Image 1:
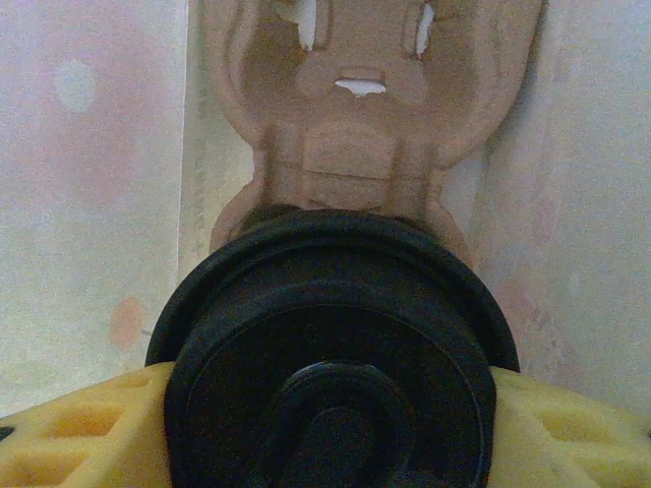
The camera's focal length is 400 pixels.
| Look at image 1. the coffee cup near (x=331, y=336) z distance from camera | 3.0 inches |
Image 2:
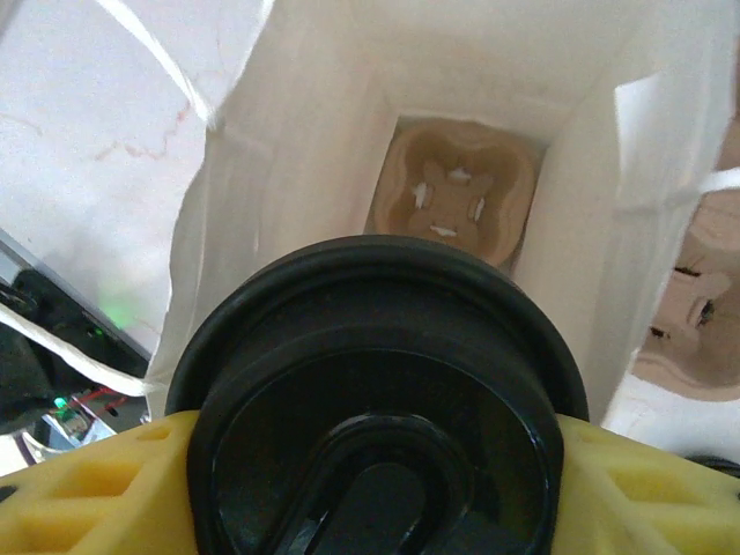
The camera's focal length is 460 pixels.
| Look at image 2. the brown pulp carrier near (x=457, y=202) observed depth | 14.2 inches |
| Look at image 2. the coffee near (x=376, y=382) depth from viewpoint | 2.9 inches |
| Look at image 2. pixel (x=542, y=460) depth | 3.0 inches |
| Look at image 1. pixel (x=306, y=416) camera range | 3.0 inches |
